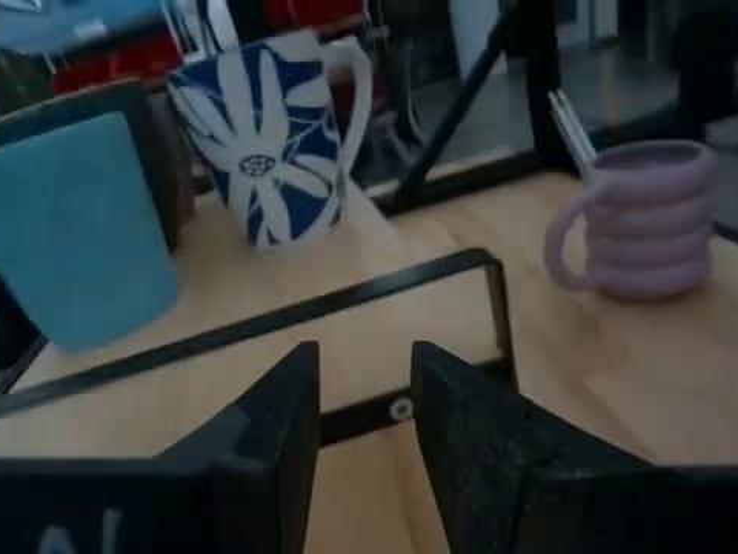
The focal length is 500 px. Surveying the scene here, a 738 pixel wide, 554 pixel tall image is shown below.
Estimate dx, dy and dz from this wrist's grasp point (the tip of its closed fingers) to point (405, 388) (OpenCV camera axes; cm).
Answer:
(0.9, 1.3, 3.8)

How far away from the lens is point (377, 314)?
0.184m

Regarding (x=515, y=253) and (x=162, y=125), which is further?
(x=515, y=253)

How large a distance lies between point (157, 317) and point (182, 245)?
0.389 feet

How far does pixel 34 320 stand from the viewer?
22.9 cm

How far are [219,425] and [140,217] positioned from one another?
19.8 cm

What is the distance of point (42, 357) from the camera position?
234mm

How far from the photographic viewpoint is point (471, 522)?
0.077 metres

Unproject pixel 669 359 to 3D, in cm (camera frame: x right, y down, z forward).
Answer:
(20.0, 5.5, 34.7)

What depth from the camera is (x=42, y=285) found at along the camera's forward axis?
21.4cm

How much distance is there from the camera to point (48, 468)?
0.111 feet

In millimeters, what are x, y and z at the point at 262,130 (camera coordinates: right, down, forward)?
(-57, -78, 262)

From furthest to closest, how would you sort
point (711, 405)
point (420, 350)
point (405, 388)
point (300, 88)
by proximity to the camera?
point (711, 405), point (300, 88), point (405, 388), point (420, 350)

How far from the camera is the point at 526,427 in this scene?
0.069m

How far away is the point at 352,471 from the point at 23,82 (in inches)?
22.26

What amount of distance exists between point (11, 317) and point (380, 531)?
129.71 inches

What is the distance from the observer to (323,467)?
0.322 meters

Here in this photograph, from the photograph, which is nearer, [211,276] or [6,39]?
[211,276]

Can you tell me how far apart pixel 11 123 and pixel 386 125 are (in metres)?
2.880

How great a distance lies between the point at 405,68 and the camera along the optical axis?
10.375ft

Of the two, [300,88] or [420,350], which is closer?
[420,350]

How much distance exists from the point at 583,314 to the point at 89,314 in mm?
356

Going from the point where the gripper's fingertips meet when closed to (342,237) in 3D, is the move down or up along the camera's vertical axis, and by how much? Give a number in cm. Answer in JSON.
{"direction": "up", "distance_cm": 4.2}

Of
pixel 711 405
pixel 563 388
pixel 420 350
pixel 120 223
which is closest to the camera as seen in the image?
pixel 420 350

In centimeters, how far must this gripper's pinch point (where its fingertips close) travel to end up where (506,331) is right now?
5.6

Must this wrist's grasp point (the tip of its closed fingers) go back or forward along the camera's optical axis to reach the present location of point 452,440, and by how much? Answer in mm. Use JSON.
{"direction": "back", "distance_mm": 27}

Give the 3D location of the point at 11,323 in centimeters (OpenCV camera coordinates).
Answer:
(-214.1, 28.0, 279.1)
